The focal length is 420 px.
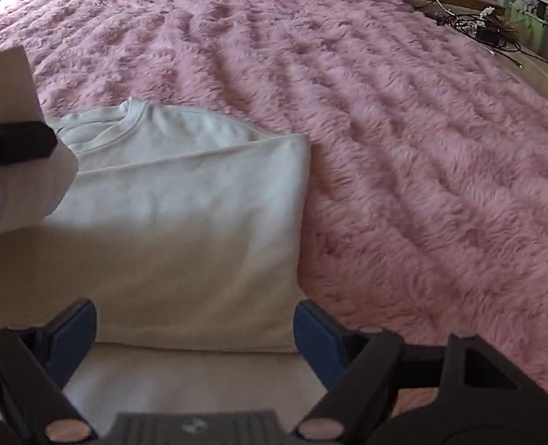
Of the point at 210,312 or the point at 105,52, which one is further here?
the point at 105,52

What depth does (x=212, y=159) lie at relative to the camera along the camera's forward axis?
0.372 m

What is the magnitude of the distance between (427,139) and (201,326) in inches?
12.42

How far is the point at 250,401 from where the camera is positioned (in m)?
0.211

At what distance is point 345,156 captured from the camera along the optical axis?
1.265 ft

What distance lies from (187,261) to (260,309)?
61 mm

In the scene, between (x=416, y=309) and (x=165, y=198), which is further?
(x=165, y=198)

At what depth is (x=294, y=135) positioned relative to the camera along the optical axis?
40.0 centimetres

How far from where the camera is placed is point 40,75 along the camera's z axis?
1.765ft

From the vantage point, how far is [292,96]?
1.629 ft

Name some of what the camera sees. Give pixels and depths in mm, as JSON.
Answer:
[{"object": "pink bed", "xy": [374, 104], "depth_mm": 477}]

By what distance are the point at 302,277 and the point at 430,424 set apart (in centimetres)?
22.1

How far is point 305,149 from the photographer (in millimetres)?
385

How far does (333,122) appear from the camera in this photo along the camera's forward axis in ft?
1.399

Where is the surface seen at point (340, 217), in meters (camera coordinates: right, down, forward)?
(0.050, -0.003, 0.322)

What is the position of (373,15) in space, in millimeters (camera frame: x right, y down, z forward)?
(233, -442, 849)

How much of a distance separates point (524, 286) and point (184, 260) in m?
0.244

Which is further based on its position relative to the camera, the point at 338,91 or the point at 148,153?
the point at 338,91
